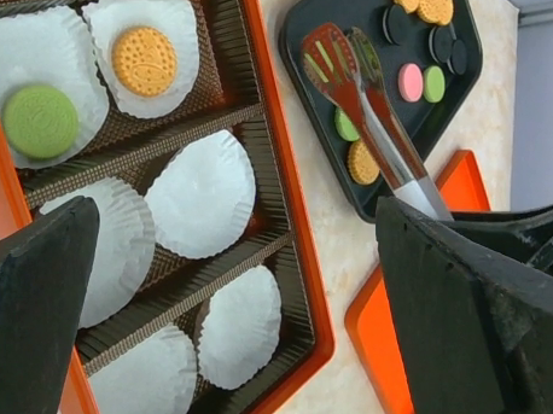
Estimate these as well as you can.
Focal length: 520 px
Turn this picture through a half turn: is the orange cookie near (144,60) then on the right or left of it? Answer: right
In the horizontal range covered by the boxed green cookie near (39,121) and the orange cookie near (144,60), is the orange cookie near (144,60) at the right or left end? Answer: right
